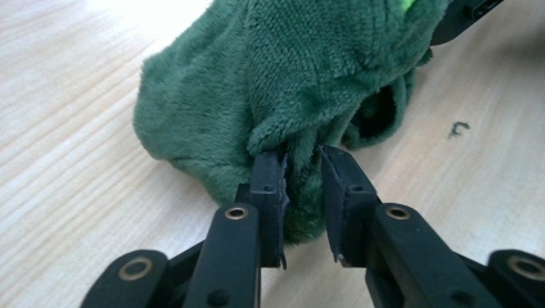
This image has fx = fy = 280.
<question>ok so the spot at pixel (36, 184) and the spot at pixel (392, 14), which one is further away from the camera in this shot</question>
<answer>The spot at pixel (36, 184)</answer>
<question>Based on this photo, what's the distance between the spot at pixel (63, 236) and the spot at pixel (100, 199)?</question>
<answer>~2.3cm</answer>
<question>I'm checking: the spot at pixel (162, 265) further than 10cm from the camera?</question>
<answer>Nope</answer>
